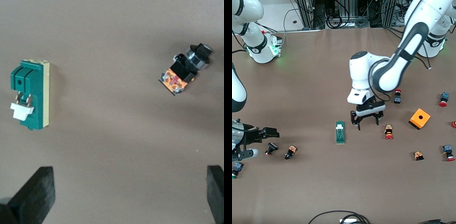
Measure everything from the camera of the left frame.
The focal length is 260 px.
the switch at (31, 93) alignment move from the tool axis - 18.1cm to the left; 0.4cm up.
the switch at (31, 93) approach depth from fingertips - 27.5cm.
